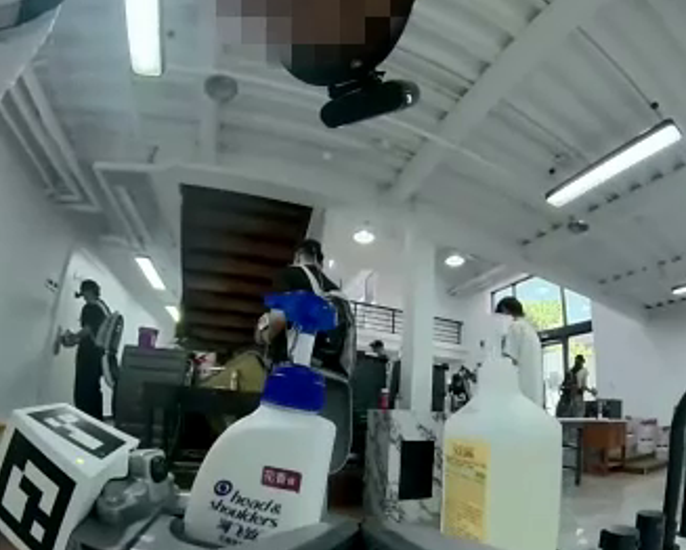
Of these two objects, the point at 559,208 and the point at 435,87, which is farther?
the point at 559,208

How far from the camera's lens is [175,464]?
1.68m

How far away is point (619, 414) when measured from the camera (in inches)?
156.65

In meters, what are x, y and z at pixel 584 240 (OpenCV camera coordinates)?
(2.768, -0.551, 3.202)

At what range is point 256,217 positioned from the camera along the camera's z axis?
326.5cm

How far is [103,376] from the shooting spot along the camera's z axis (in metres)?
2.71

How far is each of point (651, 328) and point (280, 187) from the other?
20.038ft

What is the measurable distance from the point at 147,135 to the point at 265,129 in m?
1.02

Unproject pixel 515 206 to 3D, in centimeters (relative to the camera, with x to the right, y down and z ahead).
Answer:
(170.6, -75.7, 302.0)

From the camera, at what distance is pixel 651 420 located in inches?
133.76

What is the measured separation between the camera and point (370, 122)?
240.9 cm

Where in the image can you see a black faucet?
(678, 460)

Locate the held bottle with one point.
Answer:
(267, 469)

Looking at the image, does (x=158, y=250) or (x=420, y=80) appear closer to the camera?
(x=420, y=80)

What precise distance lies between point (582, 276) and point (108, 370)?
5.96 metres

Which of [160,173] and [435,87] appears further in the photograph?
[160,173]

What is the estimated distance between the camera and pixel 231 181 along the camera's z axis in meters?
2.73

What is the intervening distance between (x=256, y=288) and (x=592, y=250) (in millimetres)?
4101

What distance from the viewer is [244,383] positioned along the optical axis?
2072mm
